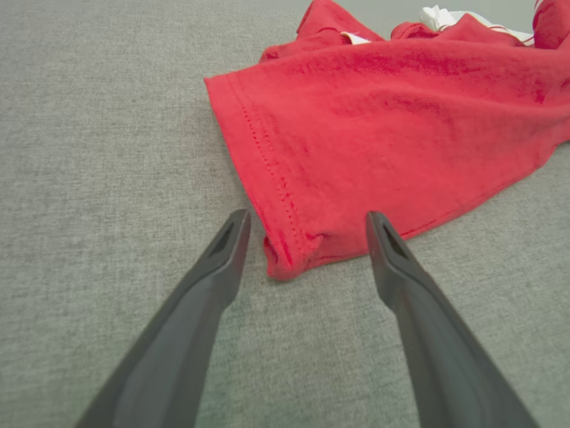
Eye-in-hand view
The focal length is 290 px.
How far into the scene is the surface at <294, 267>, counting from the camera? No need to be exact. 0.11 meters
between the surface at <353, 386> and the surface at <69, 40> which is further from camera The surface at <69, 40>
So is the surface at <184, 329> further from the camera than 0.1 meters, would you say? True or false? False
